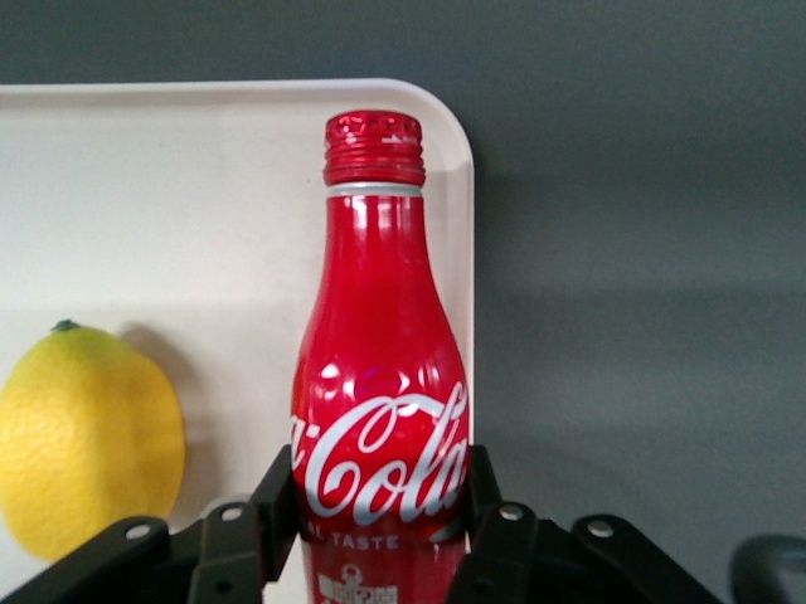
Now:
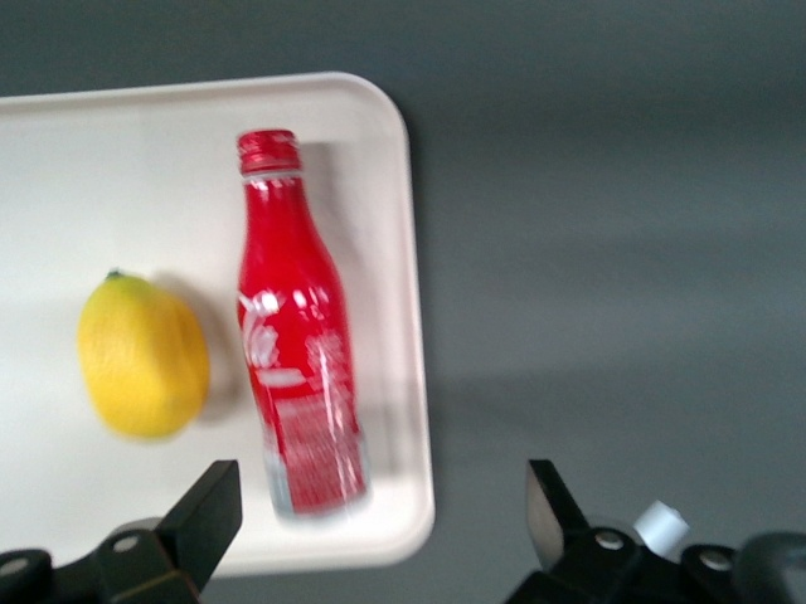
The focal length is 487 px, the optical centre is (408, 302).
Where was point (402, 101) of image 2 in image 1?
[466, 123]
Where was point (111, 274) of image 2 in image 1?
[59, 326]
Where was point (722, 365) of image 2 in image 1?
out of view
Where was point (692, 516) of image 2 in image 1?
out of view
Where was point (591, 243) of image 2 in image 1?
[701, 322]
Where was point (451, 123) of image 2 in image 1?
[528, 156]
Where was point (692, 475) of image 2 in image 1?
out of view
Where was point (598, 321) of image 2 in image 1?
[705, 426]
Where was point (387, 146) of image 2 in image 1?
[442, 179]
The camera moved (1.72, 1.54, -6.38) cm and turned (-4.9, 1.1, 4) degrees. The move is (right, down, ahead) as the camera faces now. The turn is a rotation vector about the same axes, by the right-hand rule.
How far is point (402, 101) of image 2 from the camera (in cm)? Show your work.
In image 1: (466, 123)
Lens distortion: small
Corrected for the turn = (466, 123) rotated by (4.9, -1.1, -4) degrees = (444, 71)
Disparity in x = 444 - 402 = 42 px
Pixels from centre = 444 - 408 = 36 px
Depth = (focal length * move right - pixels from centre * move ahead) / disparity = (487 * 1.72 - 36 * (-6.38)) / 42 = (837.64 - (-229.68)) / 42 = 1067.32 / 42 = 25.4 cm
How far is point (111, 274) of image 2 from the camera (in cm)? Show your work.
In image 1: (59, 326)
Lens distortion: small
Corrected for the turn = (59, 326) rotated by (4.9, -1.1, -4) degrees = (47, 309)
Disparity in x = 47 - 111 = -64 px
Pixels from centre = 47 - 408 = -361 px
Depth = (focal length * move right - pixels from centre * move ahead) / disparity = (487 * 1.72 - (-361) * (-6.38)) / (-64) = (837.64 - 2303.18) / (-64) = -1465.54 / (-64) = 22.9 cm
